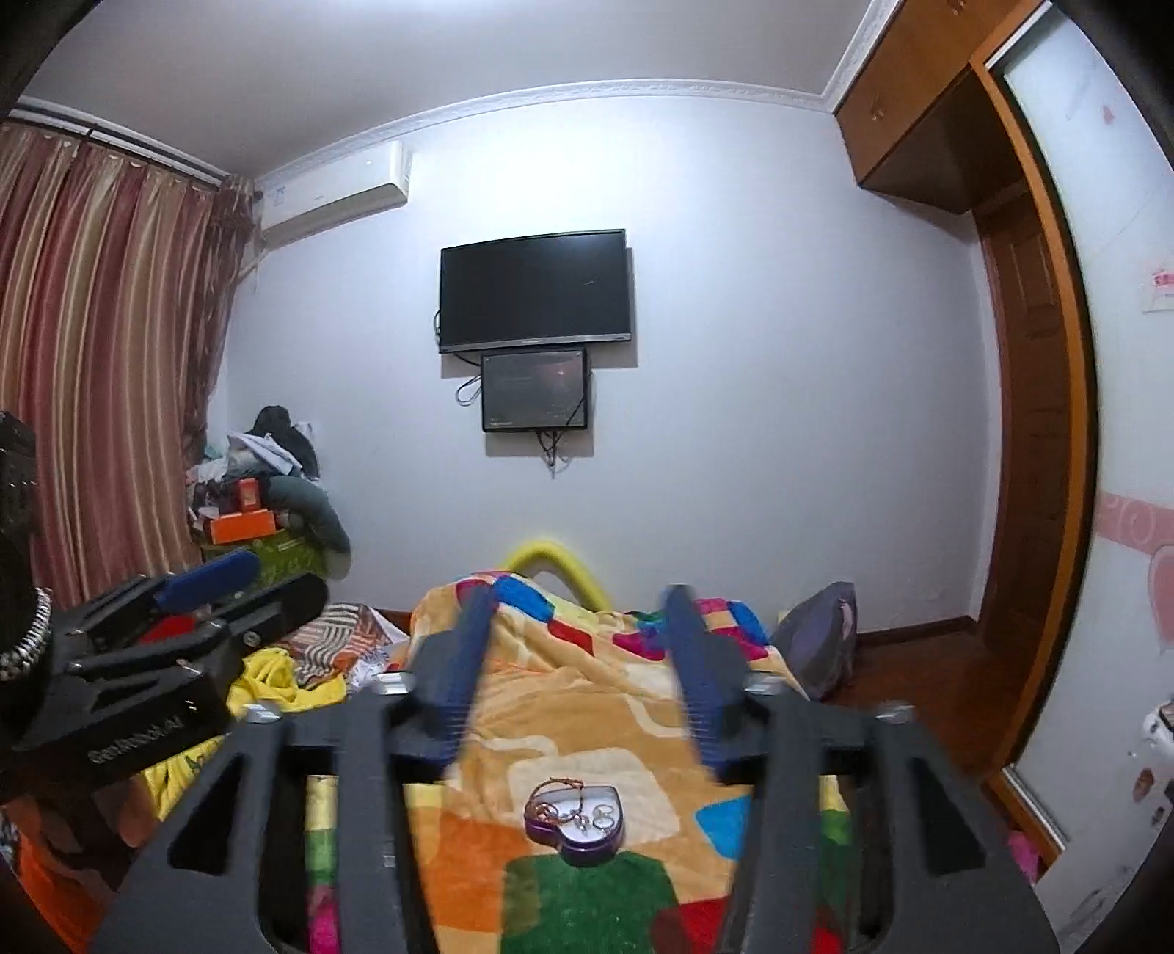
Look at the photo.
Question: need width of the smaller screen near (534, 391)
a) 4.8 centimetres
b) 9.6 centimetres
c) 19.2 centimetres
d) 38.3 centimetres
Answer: d)

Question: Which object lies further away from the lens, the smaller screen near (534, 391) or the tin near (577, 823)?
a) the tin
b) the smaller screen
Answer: b)

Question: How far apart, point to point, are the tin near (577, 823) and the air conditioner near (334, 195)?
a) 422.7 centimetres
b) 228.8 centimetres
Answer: b)

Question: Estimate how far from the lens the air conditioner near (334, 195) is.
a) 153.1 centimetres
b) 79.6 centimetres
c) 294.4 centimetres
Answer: a)

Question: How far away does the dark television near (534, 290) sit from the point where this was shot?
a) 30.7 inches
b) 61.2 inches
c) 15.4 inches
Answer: b)

